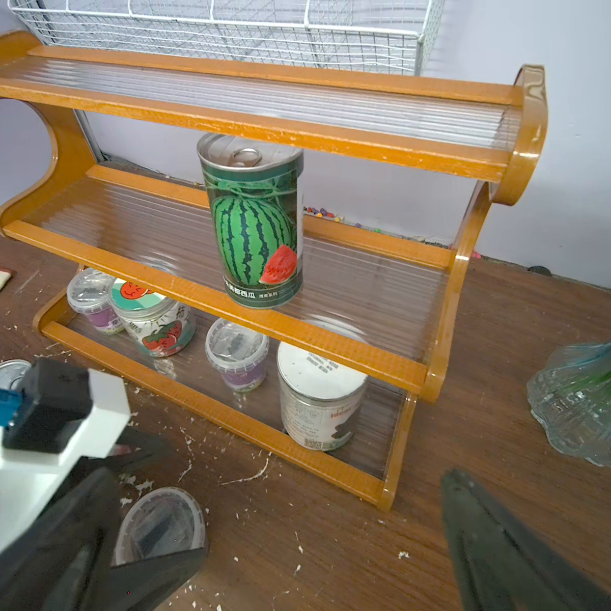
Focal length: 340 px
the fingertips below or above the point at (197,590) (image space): above
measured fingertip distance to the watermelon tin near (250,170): 7 inches
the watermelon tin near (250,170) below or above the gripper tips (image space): above
